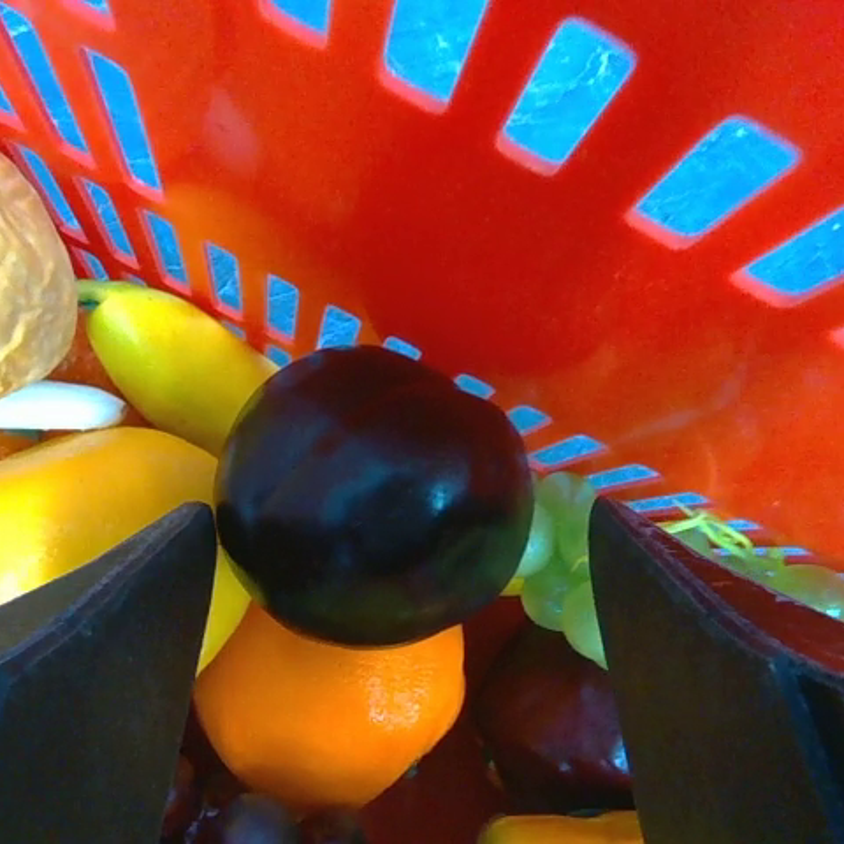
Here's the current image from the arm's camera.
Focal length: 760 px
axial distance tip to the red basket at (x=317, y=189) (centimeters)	2.5
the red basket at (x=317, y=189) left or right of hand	left
